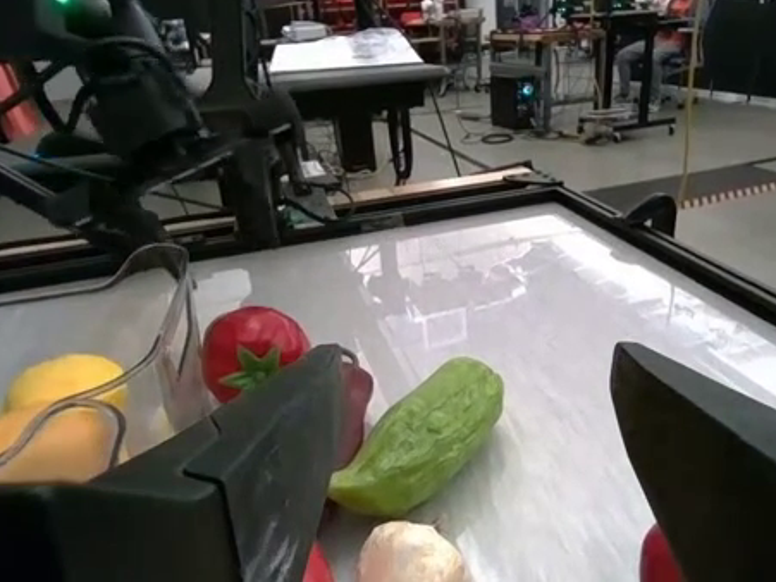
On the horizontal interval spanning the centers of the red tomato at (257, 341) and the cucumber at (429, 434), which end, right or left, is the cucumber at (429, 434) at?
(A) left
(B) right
(B) right
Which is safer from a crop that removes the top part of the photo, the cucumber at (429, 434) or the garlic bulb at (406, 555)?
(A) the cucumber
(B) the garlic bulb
(B) the garlic bulb
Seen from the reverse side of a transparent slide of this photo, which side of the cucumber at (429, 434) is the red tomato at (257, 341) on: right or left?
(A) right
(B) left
(A) right
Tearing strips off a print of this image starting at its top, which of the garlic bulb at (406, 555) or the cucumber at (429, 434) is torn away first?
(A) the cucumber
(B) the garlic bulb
(A) the cucumber
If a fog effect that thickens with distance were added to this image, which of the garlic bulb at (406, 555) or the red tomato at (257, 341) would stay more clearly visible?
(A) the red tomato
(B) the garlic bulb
(B) the garlic bulb
